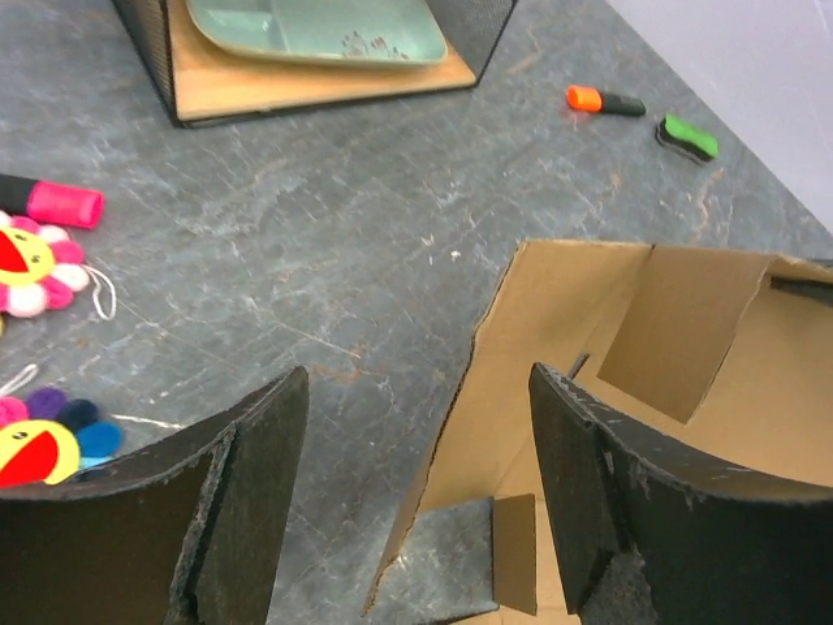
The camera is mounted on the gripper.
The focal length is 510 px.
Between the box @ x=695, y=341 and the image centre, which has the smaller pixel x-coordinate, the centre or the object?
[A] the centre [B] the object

A

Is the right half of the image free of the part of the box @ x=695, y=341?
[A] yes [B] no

B

